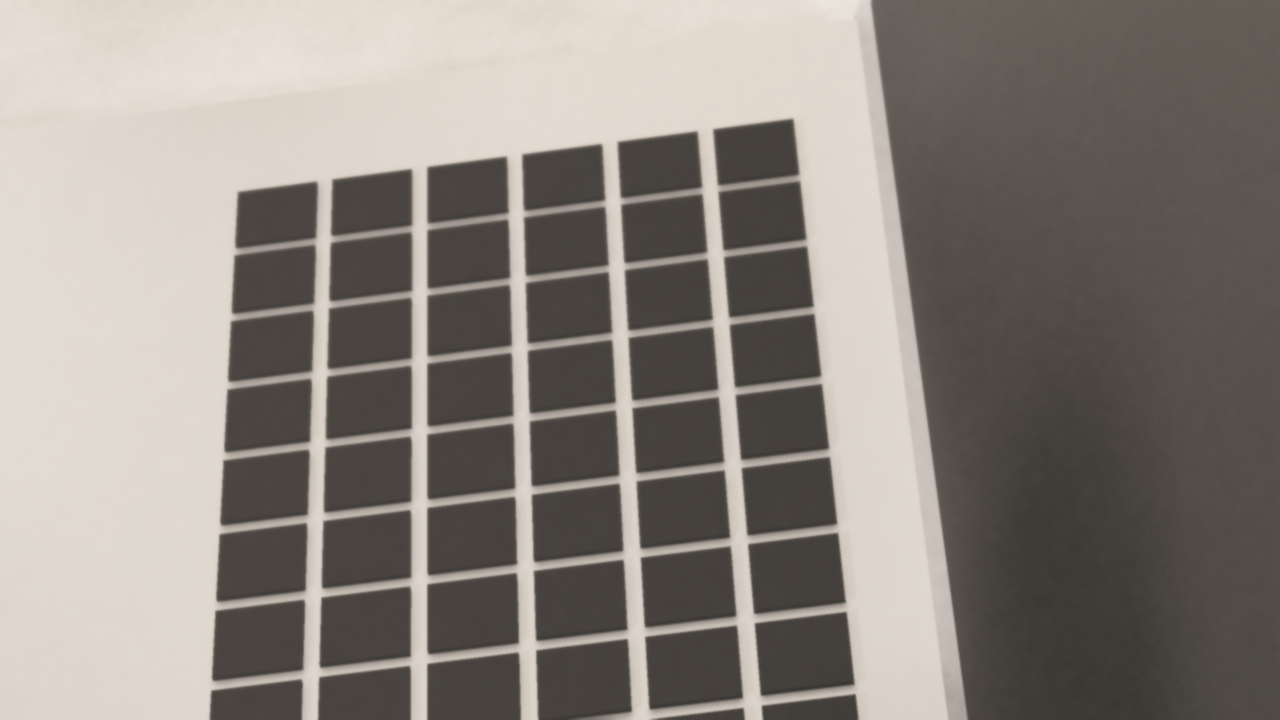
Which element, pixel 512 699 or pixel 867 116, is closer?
pixel 512 699

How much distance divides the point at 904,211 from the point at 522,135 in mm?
89

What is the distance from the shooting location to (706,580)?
2.241 ft

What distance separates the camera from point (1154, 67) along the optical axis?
0.60 metres

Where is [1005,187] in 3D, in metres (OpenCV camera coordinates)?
(0.062, -0.029, 0.669)

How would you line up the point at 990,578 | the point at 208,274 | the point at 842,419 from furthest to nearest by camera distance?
the point at 208,274 > the point at 842,419 > the point at 990,578

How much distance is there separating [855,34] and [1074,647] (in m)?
0.22

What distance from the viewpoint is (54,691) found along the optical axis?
2.253 ft

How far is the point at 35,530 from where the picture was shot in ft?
2.35

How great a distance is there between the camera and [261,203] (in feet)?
2.54

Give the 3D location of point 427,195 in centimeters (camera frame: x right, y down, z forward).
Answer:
(-4.2, -3.2, 76.9)

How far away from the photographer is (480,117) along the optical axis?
0.79 m

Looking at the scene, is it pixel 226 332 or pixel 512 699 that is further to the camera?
pixel 226 332

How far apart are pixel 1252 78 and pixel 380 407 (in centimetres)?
22.1

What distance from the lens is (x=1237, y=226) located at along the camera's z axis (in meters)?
0.56

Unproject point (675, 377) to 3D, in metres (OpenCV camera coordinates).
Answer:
(0.007, 0.003, 0.721)

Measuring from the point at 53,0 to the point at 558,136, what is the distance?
0.456 ft

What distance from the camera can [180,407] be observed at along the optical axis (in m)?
0.74

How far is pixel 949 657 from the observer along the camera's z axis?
0.66m

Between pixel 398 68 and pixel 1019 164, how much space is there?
0.20m

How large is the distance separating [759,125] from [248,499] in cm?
13.1

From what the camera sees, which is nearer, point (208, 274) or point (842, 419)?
point (842, 419)

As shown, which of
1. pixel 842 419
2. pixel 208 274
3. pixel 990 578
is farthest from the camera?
pixel 208 274
